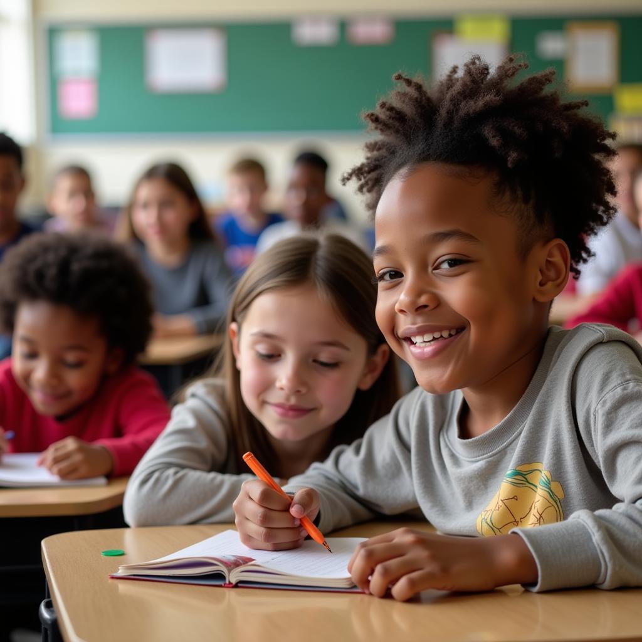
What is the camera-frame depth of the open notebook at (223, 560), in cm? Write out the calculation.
Edges: (113, 573), (355, 587)
Actual size parallel to the image plane ≈ 28.0 cm
Apparent size = √((355 - 113)² + (587 - 573)²) = 242 px
Focal length ≈ 910 px
Depth = focal length × actual size / apparent size = 910 × 28.0 / 242 = 105.3 cm
